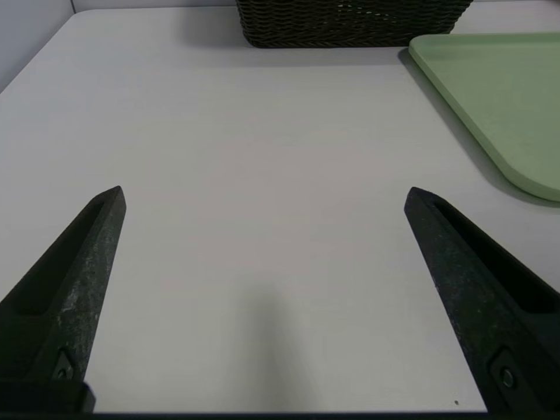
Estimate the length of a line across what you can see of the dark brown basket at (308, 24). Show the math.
Physical span ≈ 23.6 cm
Edges: (241, 23), (454, 23)
Span in the image = 454 − 241 = 213 px
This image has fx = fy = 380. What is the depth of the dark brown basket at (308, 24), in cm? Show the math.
Distance from the camera = focal length × physical span ÷ span in the image = 380 × 23.6 ÷ 213 = 42.1 cm
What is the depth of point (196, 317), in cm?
20.0
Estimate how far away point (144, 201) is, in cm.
26.3
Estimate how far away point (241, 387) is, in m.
0.17
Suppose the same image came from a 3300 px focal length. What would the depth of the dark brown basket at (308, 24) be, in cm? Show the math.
Distance from the camera = focal length × physical span ÷ span in the image = 3300 × 23.6 ÷ 213 = 365.6 cm
